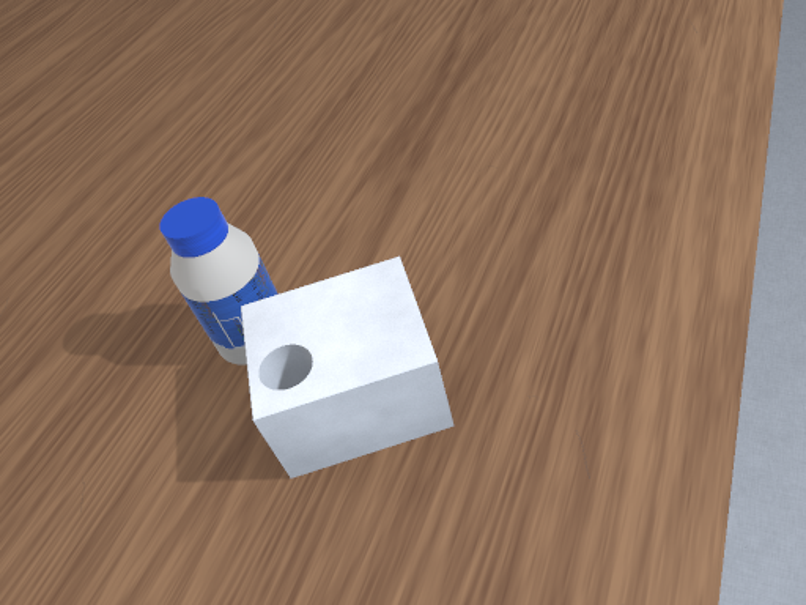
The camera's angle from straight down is 43 deg.
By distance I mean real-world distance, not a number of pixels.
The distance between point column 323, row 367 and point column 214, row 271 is 3.1 inches.
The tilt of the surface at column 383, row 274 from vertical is 90 deg.
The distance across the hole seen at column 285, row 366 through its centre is 1.0 inches.
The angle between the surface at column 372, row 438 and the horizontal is 90 deg.
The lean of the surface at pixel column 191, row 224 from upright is 90 deg.
